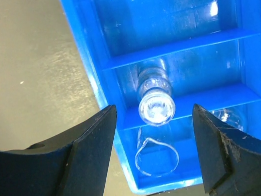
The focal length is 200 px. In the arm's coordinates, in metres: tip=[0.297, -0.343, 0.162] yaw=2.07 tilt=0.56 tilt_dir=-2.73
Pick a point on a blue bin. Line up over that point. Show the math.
Blue bin: pixel (90, 60)
Going straight down, the gripper lands at: (149, 71)
Error right in the picture ≈ -0.059 m
Error up in the picture ≈ 0.029 m
Picture right, in the arm's axes = (cos(yaw), sin(yaw)) = (cos(2.07), sin(2.07)) = (-0.479, 0.878)
Picture up, in the arm's axes = (-sin(yaw), cos(yaw)) = (-0.878, -0.479)
Move = error right × picture right + error up × picture up = -0.059 × (-0.479, 0.878) + 0.029 × (-0.878, -0.479) = (0.003, -0.066) m
Goal = tip + move = (0.297, -0.343) + (0.003, -0.066) = (0.300, -0.409) m
Length of the move = √(0.003² + (-0.066)²) = 0.066 m
Lined up to begin with (within 0.02 m)? 0.066 ≥ 0.02, so no
